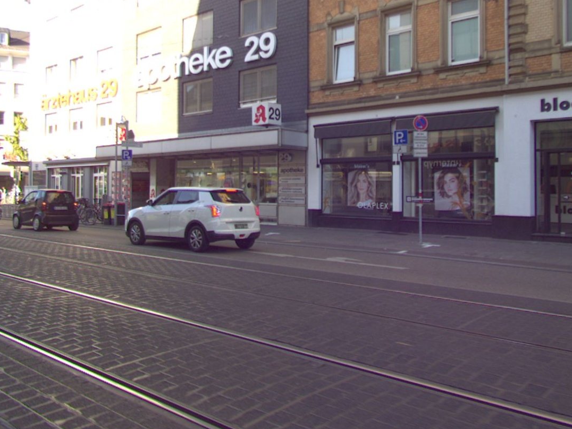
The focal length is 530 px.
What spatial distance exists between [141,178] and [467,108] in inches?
728

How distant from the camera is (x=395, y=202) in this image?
19398 millimetres

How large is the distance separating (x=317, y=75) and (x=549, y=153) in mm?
8668

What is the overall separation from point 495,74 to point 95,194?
2387cm

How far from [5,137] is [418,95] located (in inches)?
2126

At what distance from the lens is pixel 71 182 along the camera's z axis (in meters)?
33.0

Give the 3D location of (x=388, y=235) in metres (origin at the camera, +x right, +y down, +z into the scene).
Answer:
(3.36, 0.67, 17.62)

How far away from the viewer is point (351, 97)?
747 inches

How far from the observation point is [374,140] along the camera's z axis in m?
19.2

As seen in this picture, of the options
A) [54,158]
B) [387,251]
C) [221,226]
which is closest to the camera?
[221,226]

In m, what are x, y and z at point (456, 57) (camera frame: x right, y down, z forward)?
(5.39, -4.83, 16.56)

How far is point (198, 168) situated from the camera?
1167 inches

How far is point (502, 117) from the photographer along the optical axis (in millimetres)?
15529

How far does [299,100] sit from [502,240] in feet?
29.6

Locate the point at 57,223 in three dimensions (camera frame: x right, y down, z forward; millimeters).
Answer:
(-8343, 311, 19268)

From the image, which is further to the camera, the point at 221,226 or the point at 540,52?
the point at 540,52

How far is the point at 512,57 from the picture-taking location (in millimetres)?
15048

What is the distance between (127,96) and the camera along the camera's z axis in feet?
92.8

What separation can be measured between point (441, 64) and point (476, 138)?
268cm

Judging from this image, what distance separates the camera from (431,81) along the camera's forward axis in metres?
16.9

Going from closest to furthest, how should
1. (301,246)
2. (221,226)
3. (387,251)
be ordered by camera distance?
(221,226)
(387,251)
(301,246)

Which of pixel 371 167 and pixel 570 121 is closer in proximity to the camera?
pixel 570 121

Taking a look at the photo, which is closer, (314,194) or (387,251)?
(387,251)
